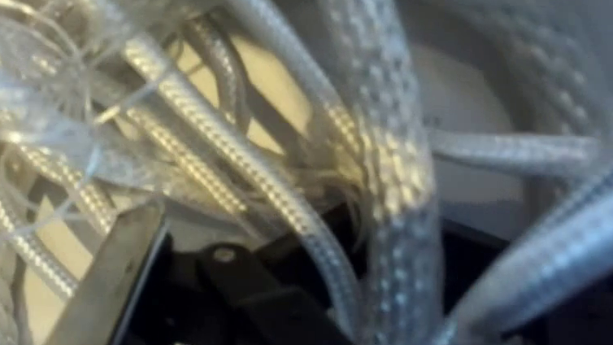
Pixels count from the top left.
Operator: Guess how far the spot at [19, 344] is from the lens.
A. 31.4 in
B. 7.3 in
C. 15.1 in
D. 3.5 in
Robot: B.
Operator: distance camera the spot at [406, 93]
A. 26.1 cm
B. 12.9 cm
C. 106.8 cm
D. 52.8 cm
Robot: B.
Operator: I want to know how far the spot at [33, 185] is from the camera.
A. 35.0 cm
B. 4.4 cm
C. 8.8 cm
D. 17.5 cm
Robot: D.
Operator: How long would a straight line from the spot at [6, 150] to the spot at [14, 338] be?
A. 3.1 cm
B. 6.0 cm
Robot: B.
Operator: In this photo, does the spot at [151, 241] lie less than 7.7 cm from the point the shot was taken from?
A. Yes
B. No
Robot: B.
